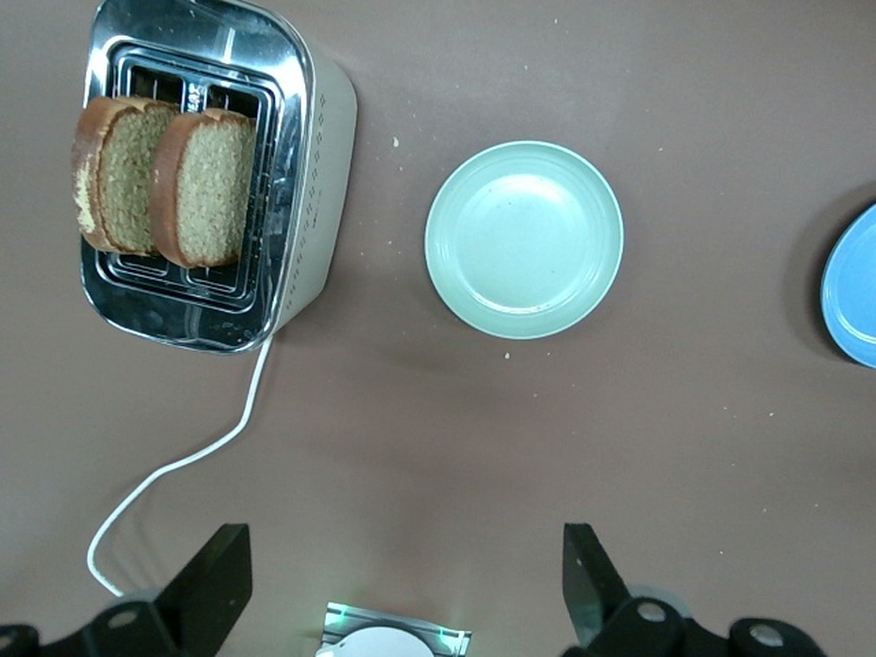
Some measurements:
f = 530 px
fingertip move to the toaster (L/R, U/D, F/B)	126mm to the left, then 228mm up, then 199mm forward
Up/down (gripper camera) from the gripper's centerline to the mint-green plate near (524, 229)	Up
the bread slice near (199, 199) vertical displacement from end effector boresight, wrist camera	135mm up
lateral correction for the mint-green plate	Right
the bread slice near (199, 199) lateral displacement from the gripper axis	150mm to the left
